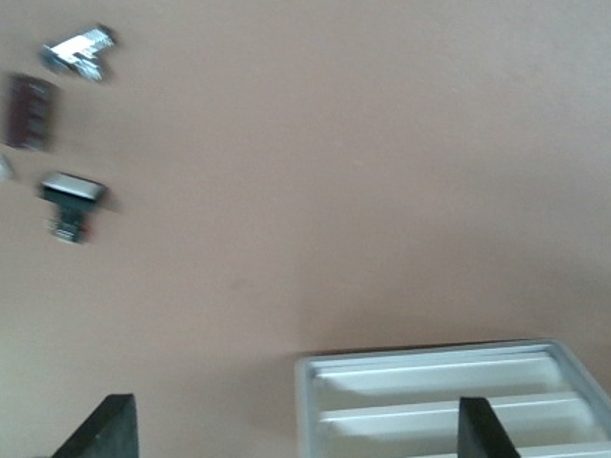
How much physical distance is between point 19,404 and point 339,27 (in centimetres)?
53.3

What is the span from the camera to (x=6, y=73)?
0.49 meters

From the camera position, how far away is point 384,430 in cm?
50.7

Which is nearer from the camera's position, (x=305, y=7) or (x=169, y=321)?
(x=305, y=7)

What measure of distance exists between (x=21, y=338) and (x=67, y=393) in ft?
0.26

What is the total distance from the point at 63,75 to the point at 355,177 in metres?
0.28

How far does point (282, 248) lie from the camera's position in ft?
1.82

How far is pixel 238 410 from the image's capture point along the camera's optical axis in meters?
0.63

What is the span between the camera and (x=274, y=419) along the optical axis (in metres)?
0.63

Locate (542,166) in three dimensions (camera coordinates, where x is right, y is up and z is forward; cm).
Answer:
(23.0, 6.0, 52.0)

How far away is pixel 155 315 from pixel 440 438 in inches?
12.21

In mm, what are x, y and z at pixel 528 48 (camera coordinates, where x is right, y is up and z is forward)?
(200, 162, 480)

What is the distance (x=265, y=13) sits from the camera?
473mm

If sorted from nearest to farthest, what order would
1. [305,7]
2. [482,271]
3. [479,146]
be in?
1. [305,7]
2. [479,146]
3. [482,271]

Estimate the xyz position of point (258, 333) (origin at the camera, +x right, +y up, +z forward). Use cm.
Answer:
(-4.9, -11.2, 59.1)

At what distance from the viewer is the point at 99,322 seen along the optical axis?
0.59 meters

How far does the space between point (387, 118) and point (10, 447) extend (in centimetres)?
56.7

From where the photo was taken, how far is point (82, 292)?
57.6 cm

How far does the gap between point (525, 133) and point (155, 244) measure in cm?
37.5

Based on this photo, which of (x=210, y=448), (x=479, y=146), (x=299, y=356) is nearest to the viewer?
(x=479, y=146)

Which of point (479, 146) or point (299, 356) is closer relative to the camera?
point (479, 146)

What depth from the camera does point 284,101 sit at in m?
0.50

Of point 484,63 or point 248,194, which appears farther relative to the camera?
point 248,194
